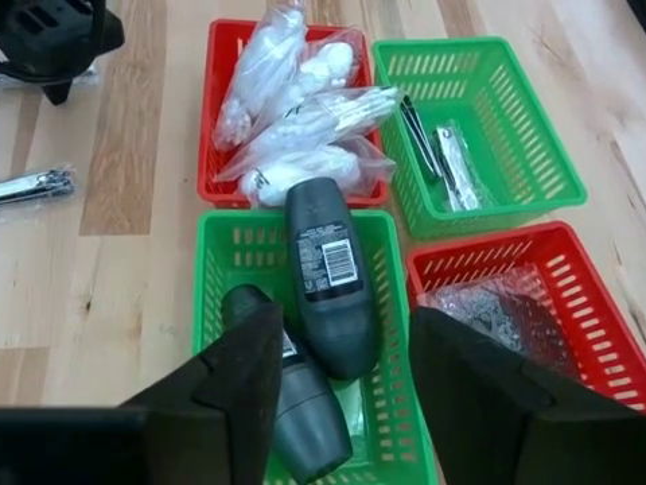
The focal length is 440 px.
which one is more distant the baskets seen at <486, 100> or pixel <428, 267>
Answer:
baskets seen at <486, 100>
Could you estimate how far pixel <427, 458> is from the camera in inches? Leave out the unit.
Answer:
8.0
Find the depth of pixel <146, 179>. In inches, please. Leave out the unit.
Answer:
12.2
Which is at a greater distance from the camera, pixel <489, 442> or pixel <466, 233>?
Answer:
pixel <466, 233>
How far into the scene is pixel <159, 263>, counting from the camera in inches? Leave out the unit.
Answer:
11.2
Compute the depth of pixel <368, 284> in camera coordinates. In inches, please. Leave out the unit.
Answer:
9.4
